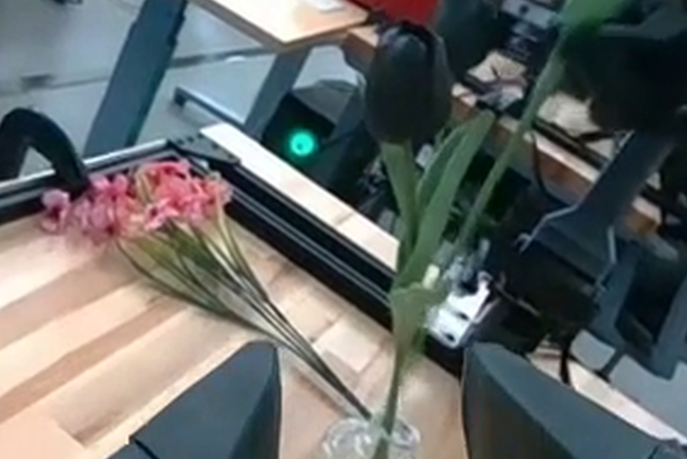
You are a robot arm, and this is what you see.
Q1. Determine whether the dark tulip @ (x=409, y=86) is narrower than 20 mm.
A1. no

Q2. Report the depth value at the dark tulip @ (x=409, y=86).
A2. 306 mm

